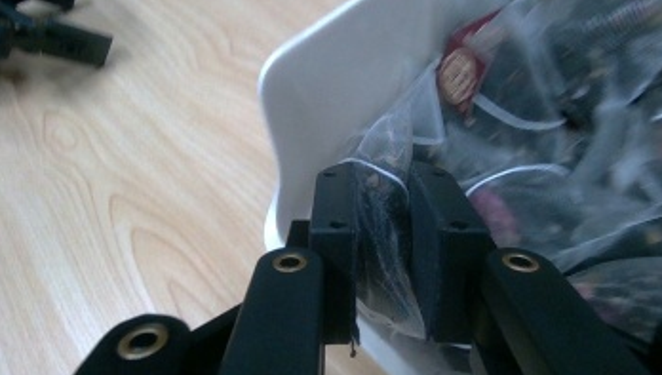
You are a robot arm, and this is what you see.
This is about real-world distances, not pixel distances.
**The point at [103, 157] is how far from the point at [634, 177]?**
~25.8 centimeters

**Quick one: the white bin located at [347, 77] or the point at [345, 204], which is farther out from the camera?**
the white bin located at [347, 77]

